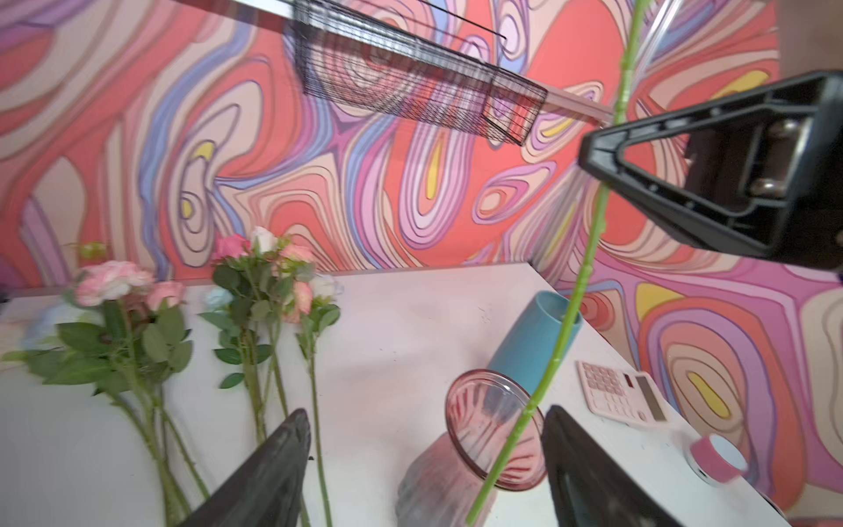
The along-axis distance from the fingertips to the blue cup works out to 27.0 centimeters.
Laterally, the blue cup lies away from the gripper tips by 14.9 centimeters to the right.
